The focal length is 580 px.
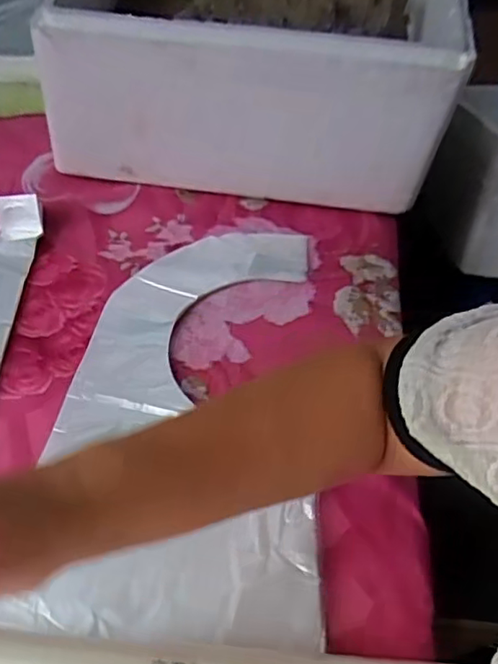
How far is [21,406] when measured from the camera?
0.457 m

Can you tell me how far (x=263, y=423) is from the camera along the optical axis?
0.940 ft

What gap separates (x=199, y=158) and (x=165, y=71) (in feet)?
0.283

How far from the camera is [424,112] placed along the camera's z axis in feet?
1.900

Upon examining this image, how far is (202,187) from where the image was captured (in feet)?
2.126

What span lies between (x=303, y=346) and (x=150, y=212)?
22.5 centimetres

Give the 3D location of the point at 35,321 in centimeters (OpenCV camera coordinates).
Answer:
(-19.8, -0.7, 52.2)

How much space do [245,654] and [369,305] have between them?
1.138 ft

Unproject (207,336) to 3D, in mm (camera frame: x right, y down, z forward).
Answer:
(-40, 9, 529)

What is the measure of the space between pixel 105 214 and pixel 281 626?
1.461 feet

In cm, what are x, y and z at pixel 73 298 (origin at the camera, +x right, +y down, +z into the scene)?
(-16.7, -2.7, 54.2)

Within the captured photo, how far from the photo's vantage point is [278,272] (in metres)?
0.583

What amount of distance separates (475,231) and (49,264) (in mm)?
496

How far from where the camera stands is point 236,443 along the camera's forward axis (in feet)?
0.903

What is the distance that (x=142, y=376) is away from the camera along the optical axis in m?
0.484

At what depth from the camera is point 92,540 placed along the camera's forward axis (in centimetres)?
22.2

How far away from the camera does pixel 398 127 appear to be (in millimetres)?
590

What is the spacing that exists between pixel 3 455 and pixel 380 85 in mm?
434
